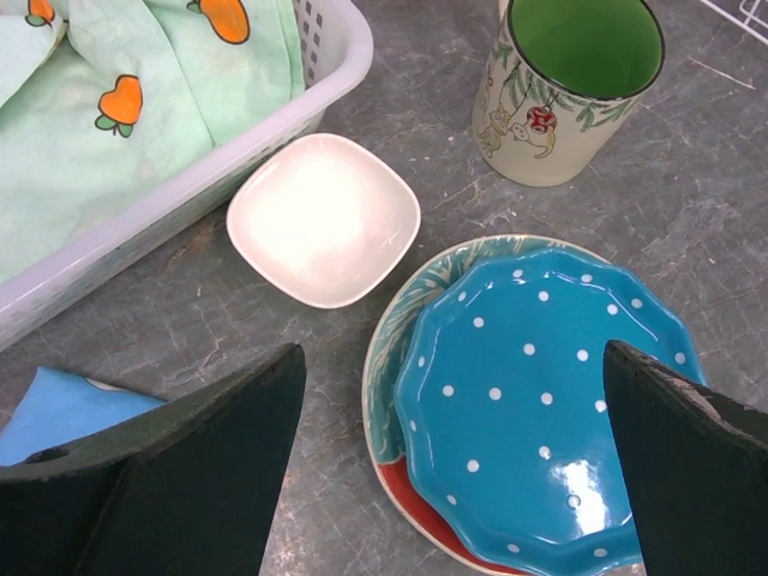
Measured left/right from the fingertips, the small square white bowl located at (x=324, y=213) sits 0.085m left.
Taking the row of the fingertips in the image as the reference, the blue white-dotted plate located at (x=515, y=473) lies below it.
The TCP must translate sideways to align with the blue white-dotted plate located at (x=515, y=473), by 0.036m right.
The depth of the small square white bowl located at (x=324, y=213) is 0.343m.
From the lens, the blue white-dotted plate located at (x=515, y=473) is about 0.310m away.
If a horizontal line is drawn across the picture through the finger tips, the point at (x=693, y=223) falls above it.
